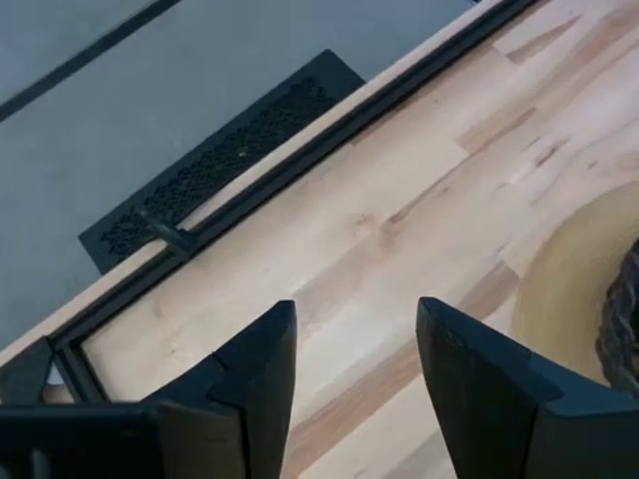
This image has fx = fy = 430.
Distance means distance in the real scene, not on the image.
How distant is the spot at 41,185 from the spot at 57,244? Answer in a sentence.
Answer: The spot at 57,244 and the spot at 41,185 are 250 mm apart.
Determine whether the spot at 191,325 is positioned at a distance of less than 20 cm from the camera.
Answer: no
